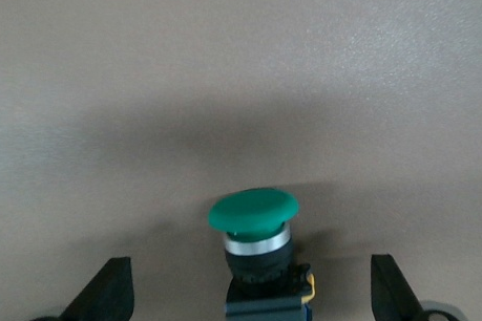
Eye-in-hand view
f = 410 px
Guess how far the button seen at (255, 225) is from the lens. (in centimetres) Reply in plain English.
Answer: The z-distance from the camera to the button seen at (255, 225) is 16.4 centimetres.
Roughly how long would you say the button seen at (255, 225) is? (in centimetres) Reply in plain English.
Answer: Measured along its longest side, the button seen at (255, 225) is about 3.8 centimetres.
